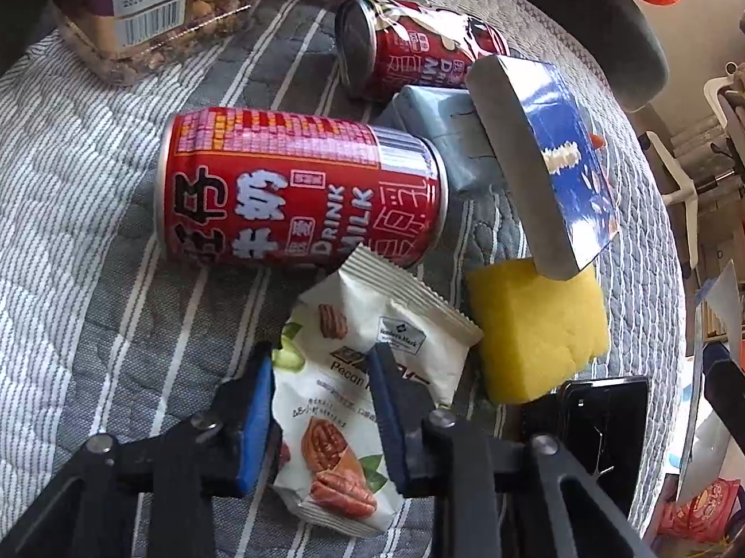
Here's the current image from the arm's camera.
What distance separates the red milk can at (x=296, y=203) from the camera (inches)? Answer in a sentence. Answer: The camera sees the red milk can at (x=296, y=203) at a depth of 3.6 inches.
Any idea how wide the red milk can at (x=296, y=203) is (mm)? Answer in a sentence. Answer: The red milk can at (x=296, y=203) is roughly 46 millimeters across.
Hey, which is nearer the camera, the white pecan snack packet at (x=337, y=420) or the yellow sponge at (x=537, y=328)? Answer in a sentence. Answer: Comparing how far the white pecan snack packet at (x=337, y=420) and the yellow sponge at (x=537, y=328) are from the camera, the nearer is the white pecan snack packet.
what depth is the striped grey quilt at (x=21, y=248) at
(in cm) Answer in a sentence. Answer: Measured from the camera, the striped grey quilt at (x=21, y=248) is 10.3 centimeters away.
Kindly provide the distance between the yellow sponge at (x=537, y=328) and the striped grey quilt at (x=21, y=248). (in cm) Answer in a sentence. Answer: The direct distance between the yellow sponge at (x=537, y=328) and the striped grey quilt at (x=21, y=248) works out to 21.3 centimeters.
